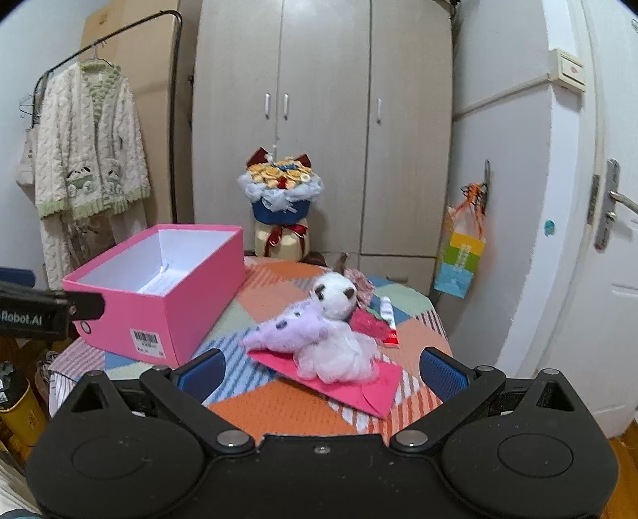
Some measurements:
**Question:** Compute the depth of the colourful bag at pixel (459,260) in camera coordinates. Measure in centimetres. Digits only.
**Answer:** 82.0

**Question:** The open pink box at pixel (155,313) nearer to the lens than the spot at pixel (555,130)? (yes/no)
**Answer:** Yes.

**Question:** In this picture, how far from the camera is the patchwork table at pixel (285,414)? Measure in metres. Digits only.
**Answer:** 0.300

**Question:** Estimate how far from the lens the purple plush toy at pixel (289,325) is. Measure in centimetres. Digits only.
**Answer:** 33.2

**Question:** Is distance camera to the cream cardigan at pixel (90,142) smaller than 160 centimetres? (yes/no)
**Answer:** Yes.

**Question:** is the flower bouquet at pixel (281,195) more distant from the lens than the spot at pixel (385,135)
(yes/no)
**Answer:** No.

